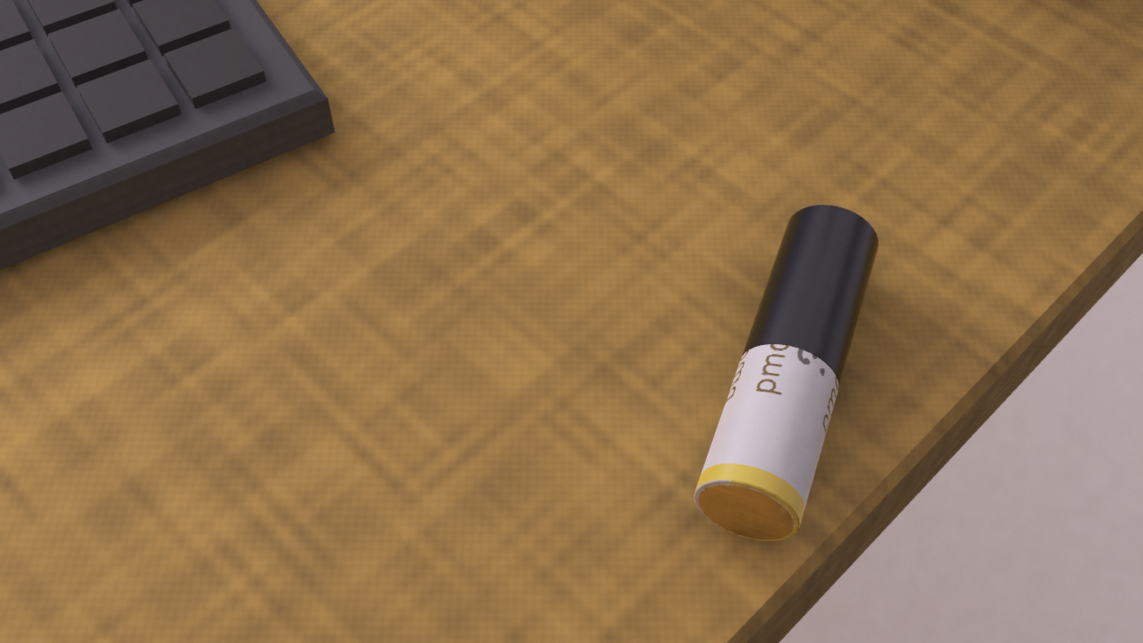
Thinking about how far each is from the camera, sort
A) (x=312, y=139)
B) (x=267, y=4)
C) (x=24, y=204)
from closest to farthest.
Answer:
(x=24, y=204) < (x=312, y=139) < (x=267, y=4)

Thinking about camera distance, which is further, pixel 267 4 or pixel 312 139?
pixel 267 4

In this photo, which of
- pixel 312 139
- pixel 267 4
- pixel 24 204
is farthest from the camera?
pixel 267 4

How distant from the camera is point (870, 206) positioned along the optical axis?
25.8 centimetres

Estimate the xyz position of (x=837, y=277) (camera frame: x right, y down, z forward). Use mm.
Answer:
(49, -8, 224)

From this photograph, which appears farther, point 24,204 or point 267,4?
point 267,4

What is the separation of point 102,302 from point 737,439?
128 mm

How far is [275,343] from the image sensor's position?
236 millimetres

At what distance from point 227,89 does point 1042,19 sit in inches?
7.54

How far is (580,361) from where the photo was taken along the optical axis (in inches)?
9.22

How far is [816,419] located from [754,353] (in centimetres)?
1.7

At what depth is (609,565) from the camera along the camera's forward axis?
20.9cm

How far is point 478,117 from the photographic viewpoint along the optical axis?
273mm

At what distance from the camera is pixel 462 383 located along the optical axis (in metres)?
0.231

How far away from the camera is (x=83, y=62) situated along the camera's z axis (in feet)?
0.845

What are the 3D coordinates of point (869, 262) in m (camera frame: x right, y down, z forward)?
(0.057, -0.011, 0.232)

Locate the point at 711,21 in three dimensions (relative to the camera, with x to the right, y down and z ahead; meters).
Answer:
(0.034, -0.072, 0.293)

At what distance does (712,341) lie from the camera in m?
0.237

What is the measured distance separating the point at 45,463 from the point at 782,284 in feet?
0.452

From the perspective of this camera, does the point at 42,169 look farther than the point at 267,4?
No

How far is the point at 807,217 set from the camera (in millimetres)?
235

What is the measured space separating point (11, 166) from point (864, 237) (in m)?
0.167

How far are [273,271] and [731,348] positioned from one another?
93mm
